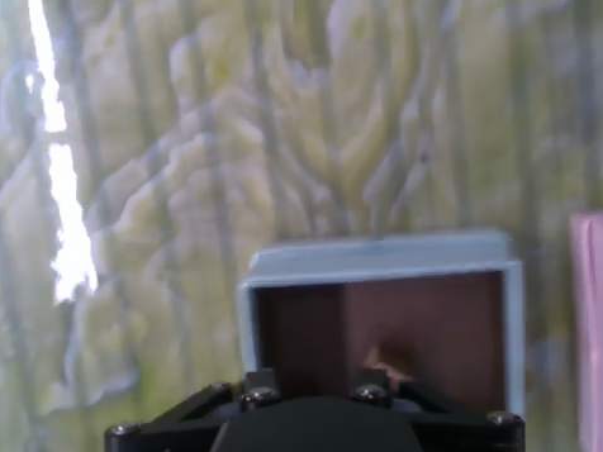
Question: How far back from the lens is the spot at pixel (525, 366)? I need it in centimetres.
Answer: Approx. 37.4 cm

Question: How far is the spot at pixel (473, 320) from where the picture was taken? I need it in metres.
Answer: Approx. 0.367 m

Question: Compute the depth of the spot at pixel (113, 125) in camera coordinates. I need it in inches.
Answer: Approx. 15.2 in

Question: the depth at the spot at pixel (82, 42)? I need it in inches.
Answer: Approx. 14.9 in

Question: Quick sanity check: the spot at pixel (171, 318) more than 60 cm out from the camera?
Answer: No

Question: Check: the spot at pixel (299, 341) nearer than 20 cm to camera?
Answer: No

